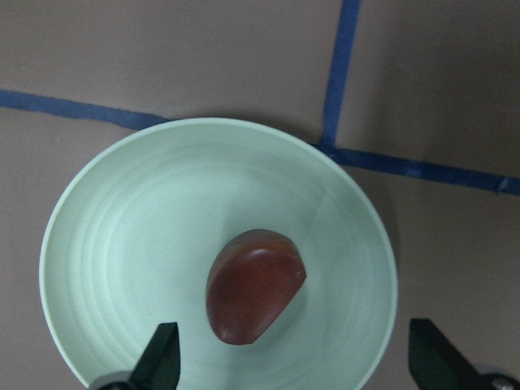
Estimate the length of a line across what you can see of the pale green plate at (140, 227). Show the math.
True span ~ 18.6 cm
Edges: (41, 254), (392, 254)
Apparent span = 392 - 41 = 351 px
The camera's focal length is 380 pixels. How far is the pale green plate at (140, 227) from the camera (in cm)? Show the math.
Distance = focal length * true span / apparent span = 380 * 18.6 / 351 = 20.1 cm
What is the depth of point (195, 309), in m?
0.23
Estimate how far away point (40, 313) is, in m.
0.24
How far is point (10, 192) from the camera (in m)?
0.22
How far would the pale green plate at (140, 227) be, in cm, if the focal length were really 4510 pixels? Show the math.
Distance = focal length * true span / apparent span = 4510 * 18.6 / 351 = 239.0 cm
